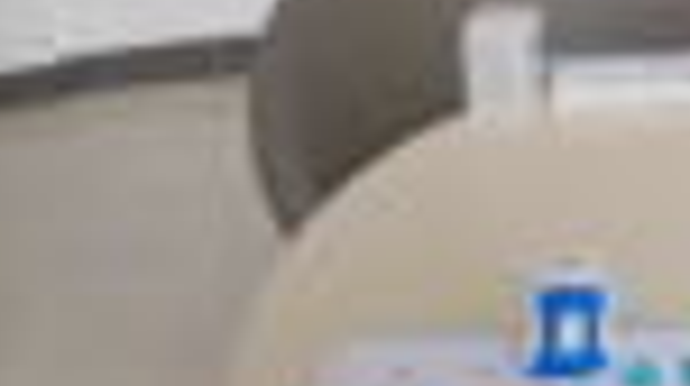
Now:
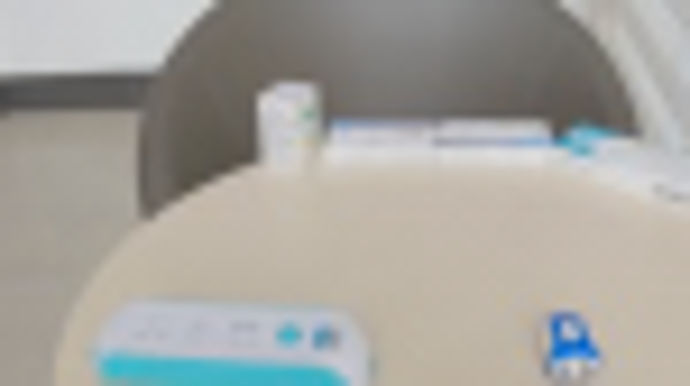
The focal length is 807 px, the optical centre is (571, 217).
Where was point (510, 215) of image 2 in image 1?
out of view
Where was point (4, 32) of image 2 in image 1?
[64, 10]
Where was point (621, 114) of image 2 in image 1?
out of view
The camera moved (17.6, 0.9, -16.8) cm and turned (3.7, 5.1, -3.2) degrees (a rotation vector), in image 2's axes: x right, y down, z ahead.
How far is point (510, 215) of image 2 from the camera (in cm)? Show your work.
In image 1: out of view, so can't triangulate
Depth ≈ 70.6 cm
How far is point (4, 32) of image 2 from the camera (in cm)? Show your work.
In image 1: (64, 10)
Lens distortion: too large to triangulate
Depth ≈ 236.2 cm
